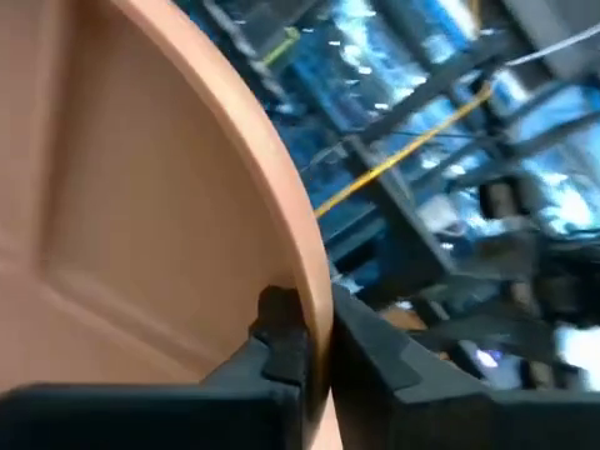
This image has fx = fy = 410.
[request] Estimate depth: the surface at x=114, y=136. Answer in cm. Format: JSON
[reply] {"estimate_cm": 10.2}
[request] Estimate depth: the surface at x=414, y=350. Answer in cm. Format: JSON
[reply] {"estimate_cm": 6.8}
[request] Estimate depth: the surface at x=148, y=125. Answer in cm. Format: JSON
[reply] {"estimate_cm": 9.8}
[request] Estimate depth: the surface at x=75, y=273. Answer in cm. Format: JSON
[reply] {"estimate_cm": 12.1}
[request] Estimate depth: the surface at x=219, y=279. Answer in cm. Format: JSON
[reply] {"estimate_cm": 10.7}
